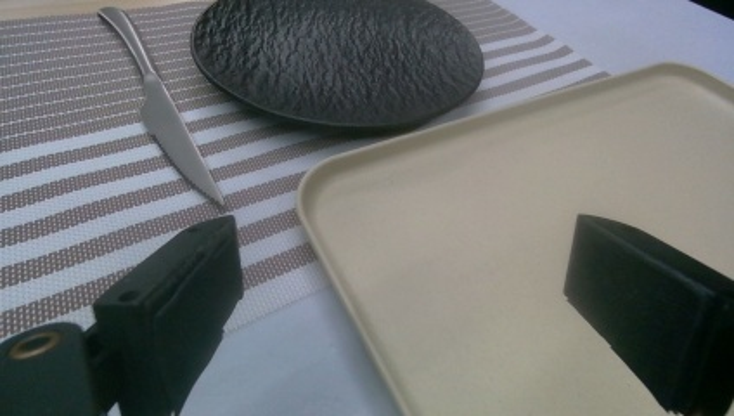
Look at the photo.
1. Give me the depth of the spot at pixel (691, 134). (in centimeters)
28.6
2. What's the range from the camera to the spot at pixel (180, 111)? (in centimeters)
23.6
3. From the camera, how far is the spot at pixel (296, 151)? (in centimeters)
22.4
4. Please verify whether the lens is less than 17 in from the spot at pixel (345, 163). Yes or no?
yes
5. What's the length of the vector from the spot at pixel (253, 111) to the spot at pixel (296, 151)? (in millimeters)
47
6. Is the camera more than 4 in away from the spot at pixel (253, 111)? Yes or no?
yes
